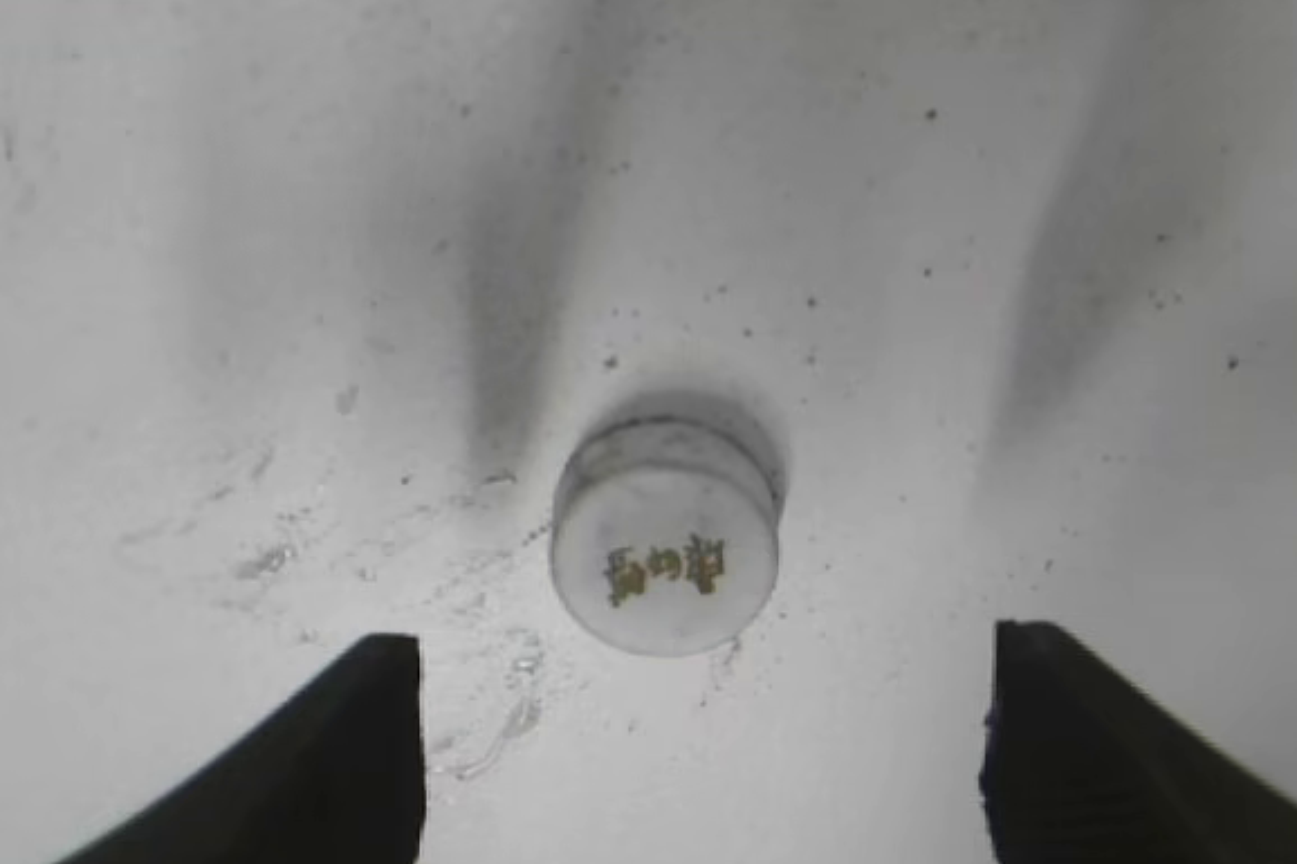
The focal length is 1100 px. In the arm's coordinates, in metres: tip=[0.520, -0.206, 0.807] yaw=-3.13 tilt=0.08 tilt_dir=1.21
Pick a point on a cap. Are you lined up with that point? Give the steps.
Cap: at (667, 562)
Going straight down, the gripper lands at: (714, 610)
Gap right in the picture ≈ -0.006 m
Gap up in the picture ≈ 0.007 m
Picture right, in the arm's axes = (cos(yaw), sin(yaw)) = (cos(-3.13), sin(-3.13)) = (-1.000, -0.012)
Picture up, in the arm's axes = (-sin(yaw), cos(yaw)) = (0.012, -1.000)
Move = gap right × picture right + gap up × picture up = -0.006 × (-1.000, -0.012) + 0.007 × (0.012, -1.000) = (0.006, -0.007) m
Goal = tip + move = (0.520, -0.206) + (0.006, -0.007) = (0.526, -0.213) m
Length of the move = √(0.006² + (-0.007)²) = 0.009 m
Lined up (within 0.02 m)? 0.009 < 0.02, so yes
